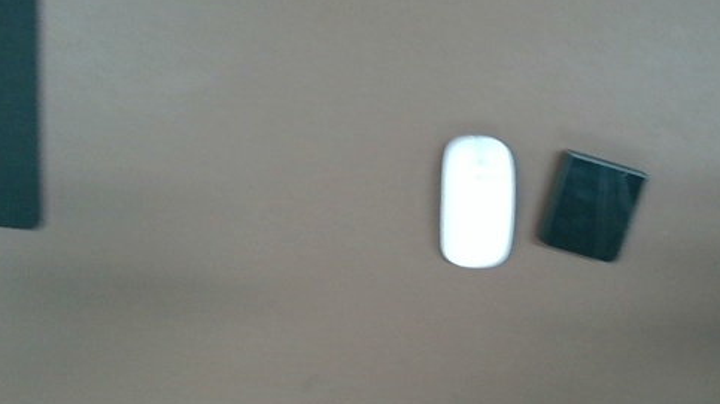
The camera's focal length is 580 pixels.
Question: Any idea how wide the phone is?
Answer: 0.077 m

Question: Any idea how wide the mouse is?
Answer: 0.063 m

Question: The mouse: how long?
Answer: 0.113 m

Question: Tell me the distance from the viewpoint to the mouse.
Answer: 0.487 m

